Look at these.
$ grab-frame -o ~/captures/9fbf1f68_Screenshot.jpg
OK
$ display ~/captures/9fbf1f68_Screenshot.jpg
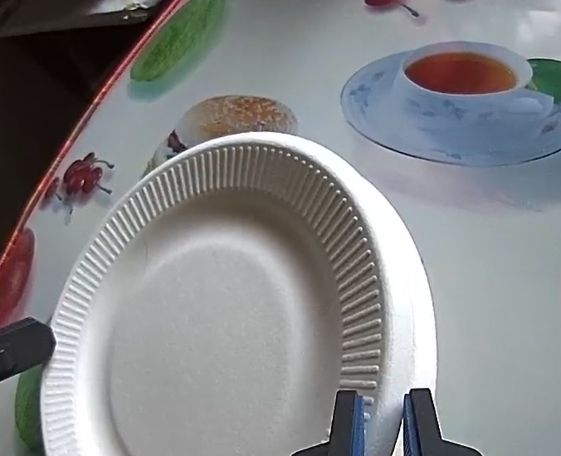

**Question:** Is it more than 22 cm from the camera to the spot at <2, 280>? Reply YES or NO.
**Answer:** YES.

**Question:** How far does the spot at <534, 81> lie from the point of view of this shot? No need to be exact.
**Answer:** 18 cm.

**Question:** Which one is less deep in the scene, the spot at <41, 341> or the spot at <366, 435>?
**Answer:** The spot at <366, 435>.

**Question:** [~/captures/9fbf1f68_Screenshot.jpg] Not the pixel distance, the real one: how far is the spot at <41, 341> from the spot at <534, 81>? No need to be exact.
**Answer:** 23 cm.

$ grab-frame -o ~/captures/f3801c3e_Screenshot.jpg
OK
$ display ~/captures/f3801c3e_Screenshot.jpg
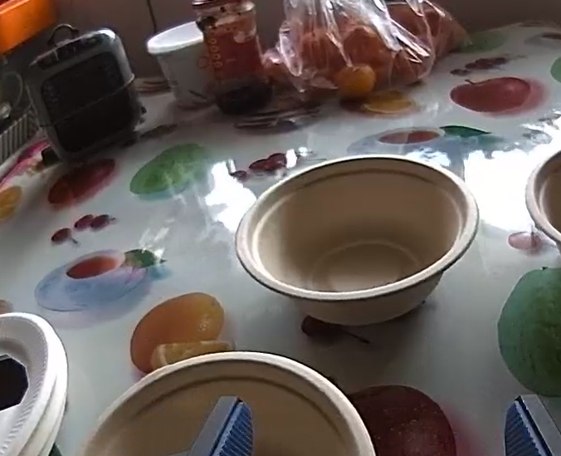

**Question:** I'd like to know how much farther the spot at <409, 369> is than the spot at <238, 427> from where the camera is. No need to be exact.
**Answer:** 13 cm.

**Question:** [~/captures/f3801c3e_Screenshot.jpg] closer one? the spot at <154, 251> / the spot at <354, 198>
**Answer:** The spot at <354, 198>.

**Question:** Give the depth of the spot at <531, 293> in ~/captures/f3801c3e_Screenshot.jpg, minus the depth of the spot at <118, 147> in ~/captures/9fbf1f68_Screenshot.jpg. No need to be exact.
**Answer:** -5 cm.

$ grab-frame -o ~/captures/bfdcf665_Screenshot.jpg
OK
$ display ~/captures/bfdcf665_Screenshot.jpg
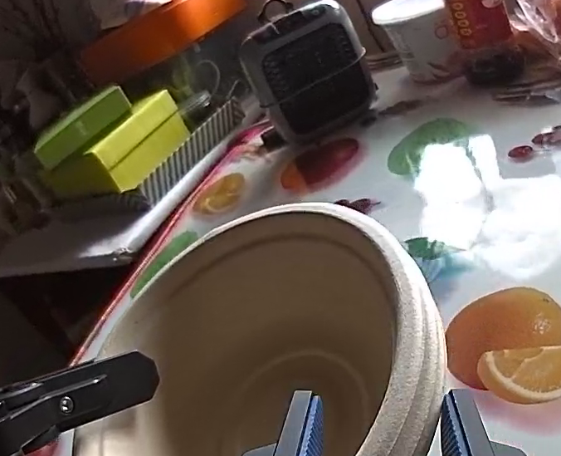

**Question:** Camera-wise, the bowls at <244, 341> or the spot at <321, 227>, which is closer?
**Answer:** The spot at <321, 227>.

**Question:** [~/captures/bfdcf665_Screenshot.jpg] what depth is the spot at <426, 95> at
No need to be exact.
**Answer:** 52 cm.

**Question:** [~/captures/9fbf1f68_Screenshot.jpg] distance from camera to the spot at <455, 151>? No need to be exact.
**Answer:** 18 cm.

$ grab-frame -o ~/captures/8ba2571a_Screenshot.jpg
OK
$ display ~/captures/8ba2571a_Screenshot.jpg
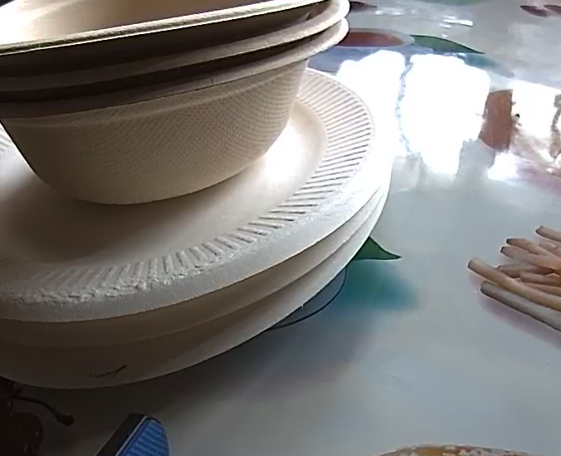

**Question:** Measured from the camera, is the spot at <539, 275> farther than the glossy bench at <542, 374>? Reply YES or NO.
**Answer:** YES.

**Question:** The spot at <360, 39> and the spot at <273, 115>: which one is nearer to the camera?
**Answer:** The spot at <273, 115>.

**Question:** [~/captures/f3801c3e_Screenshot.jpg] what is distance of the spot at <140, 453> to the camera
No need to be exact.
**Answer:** 21 cm.

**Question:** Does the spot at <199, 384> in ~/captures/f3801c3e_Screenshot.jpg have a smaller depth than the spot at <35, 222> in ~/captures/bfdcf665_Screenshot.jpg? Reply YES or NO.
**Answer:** YES.

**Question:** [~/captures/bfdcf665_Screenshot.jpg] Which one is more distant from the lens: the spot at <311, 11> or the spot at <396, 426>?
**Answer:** The spot at <311, 11>.

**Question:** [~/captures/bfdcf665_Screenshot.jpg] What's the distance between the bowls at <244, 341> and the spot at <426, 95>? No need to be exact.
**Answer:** 40 cm.

